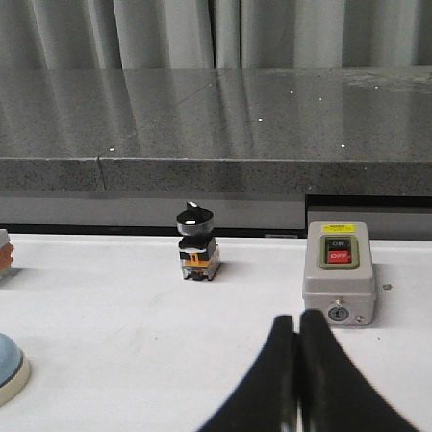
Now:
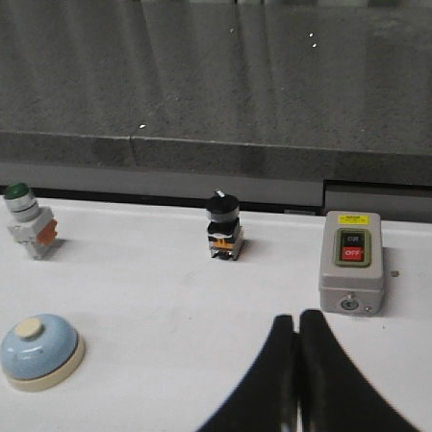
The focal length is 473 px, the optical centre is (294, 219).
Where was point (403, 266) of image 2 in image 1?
[395, 279]
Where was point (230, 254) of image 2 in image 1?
[204, 274]
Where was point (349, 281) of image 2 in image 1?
[337, 283]
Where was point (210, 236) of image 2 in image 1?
[181, 252]
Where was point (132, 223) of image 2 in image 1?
[97, 252]
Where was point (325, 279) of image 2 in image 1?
[310, 283]
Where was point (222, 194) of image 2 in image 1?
[195, 205]
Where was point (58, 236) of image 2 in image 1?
[13, 263]
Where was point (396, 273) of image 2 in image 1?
[389, 286]
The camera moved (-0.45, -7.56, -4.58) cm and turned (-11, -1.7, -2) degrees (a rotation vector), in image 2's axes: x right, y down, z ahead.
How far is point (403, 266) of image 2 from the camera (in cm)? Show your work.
In image 1: (395, 279)
Lens distortion: small
With the camera's turn undone = (395, 279) rotated by (11, 1.7, 2) degrees = (409, 192)
Parallax in y = 192 - 266 = -74 px
Pixels from centre = 192 - 219 = -27 px
Depth = (focal length · move down - pixels from centre · move ahead) / parallax = (473 · (-7.56) - (-27) · (-4.58)) / (-74) = (-3575.88 - 123.66) / (-74) = -3699.54 / (-74) = 50.0 cm
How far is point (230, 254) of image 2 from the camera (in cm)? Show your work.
In image 1: (204, 274)
Lens distortion: small
With the camera's turn undone = (204, 274) rotated by (11, 1.7, 2) degrees = (219, 180)
Parallax in y = 180 - 254 = -74 px
Pixels from centre = 180 - 219 = -39 px
Depth = (focal length · move down - pixels from centre · move ahead) / parallax = (473 · (-7.56) - (-39) · (-4.58)) / (-74) = (-3575.88 - 178.62) / (-74) = -3754.5 / (-74) = 50.7 cm
